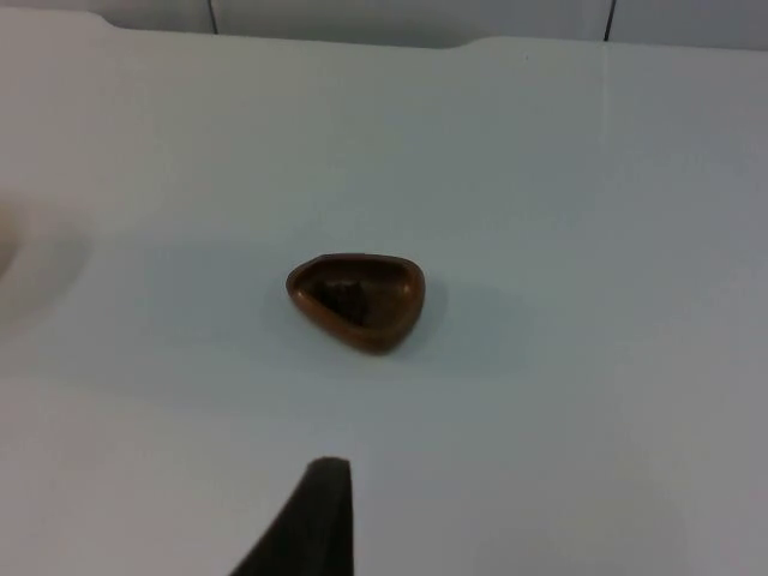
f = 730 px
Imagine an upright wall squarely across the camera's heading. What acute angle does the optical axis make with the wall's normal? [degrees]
48°.
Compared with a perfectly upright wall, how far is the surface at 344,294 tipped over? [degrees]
81°.
